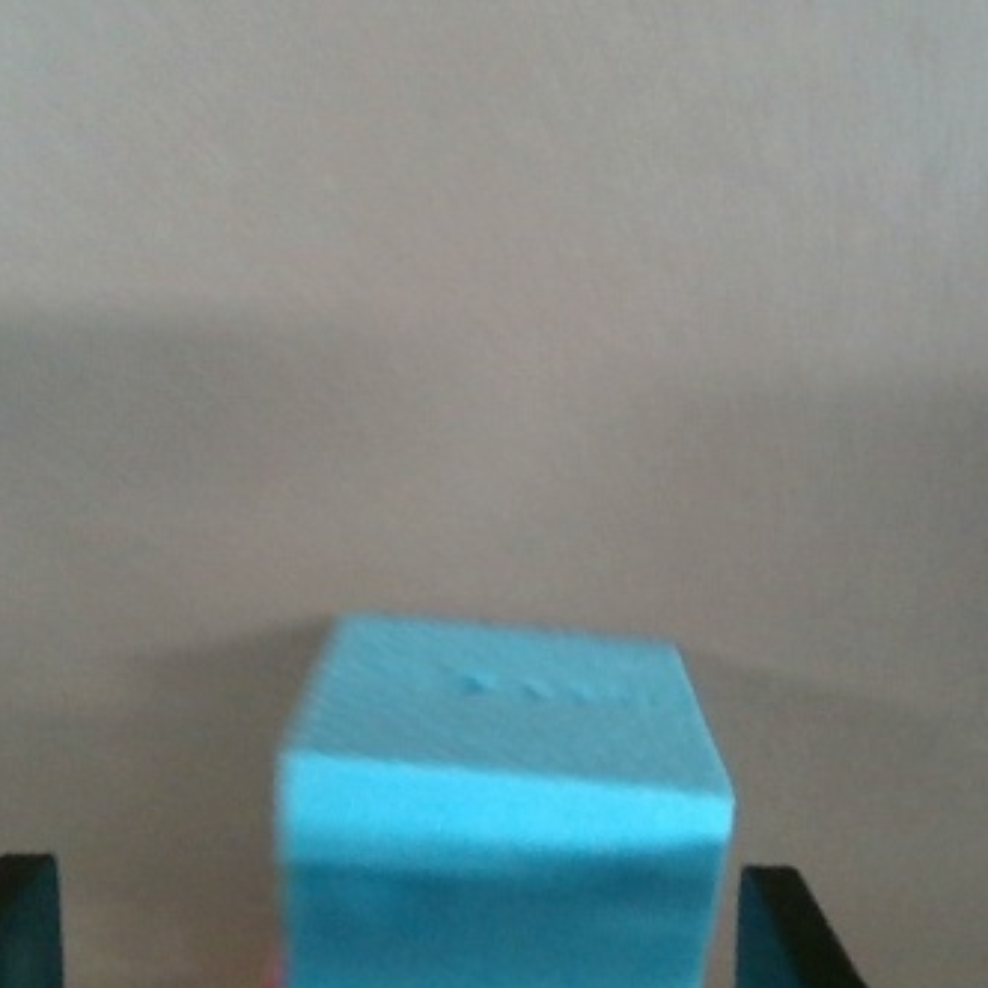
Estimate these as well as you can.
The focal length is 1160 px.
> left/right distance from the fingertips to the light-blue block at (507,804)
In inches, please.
0.6 in right
